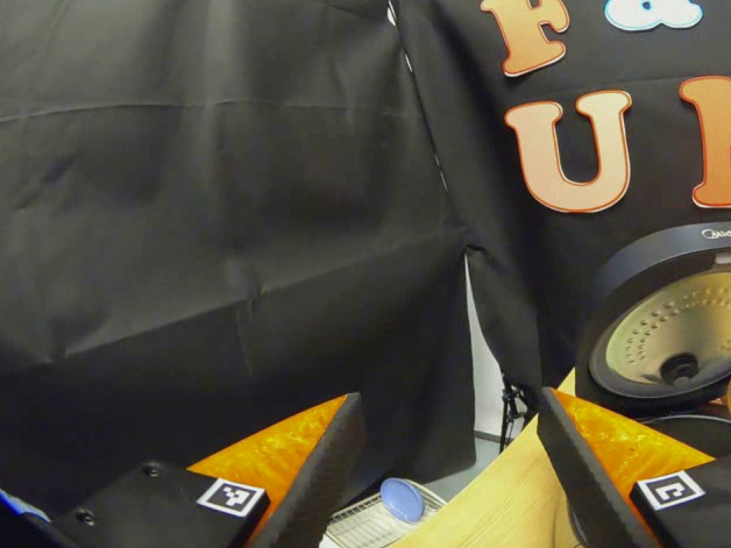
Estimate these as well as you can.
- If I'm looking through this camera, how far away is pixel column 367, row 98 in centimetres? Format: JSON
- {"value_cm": 86.7}
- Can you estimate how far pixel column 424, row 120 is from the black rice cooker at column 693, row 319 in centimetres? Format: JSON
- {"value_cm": 99.6}
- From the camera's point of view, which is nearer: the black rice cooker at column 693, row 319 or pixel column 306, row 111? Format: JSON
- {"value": "black rice cooker at column 693, row 319"}
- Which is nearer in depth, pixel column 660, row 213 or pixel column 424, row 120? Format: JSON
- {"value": "pixel column 660, row 213"}
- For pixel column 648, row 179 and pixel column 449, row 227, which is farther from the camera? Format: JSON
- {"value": "pixel column 449, row 227"}
